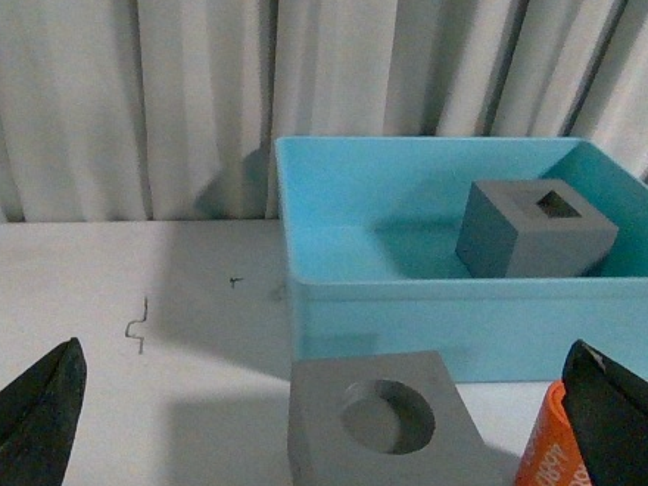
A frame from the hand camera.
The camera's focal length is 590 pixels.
In the left-right direction, how far is the round-hole cube from the fingers? Round it. 2 inches to the right
Distance, please: fingertips to the cylinder. Round it. 11 inches
How far must the end effector move forward until its tips are level with the round-hole cube? Round it. 4 inches
From what the wrist cam shows, up or down to be dead-on the round-hole cube? Down
